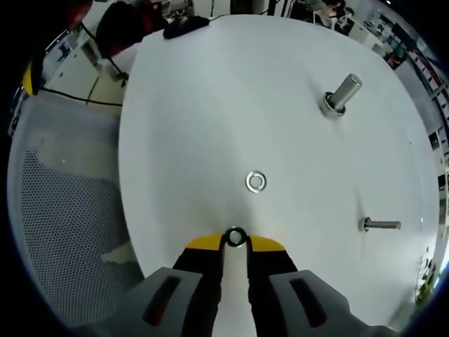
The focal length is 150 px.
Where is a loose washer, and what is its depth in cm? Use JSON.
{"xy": [257, 182], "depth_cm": 13.1}
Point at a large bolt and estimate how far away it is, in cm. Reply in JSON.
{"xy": [342, 94], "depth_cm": 11.2}
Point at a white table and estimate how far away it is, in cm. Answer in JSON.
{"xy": [210, 105], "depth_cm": 15.0}
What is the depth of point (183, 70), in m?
0.17
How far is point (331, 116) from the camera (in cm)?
14.7
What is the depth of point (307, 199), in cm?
12.7
